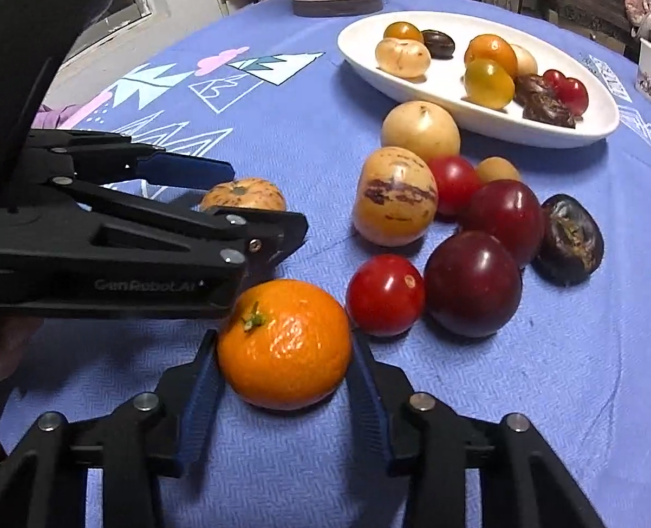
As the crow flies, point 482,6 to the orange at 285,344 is 69.9 cm.
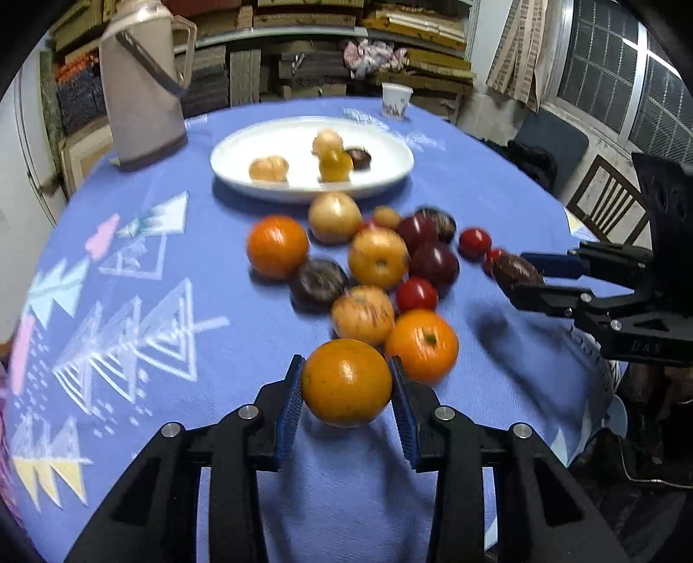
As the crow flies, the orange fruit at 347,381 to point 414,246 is 14.4 cm.
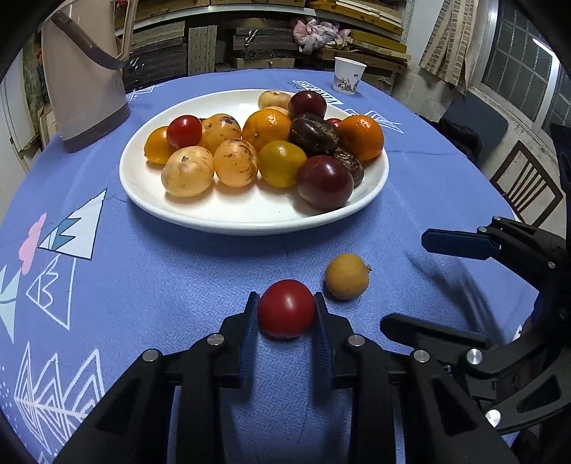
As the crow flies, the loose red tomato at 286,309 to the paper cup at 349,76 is 48.8 cm.
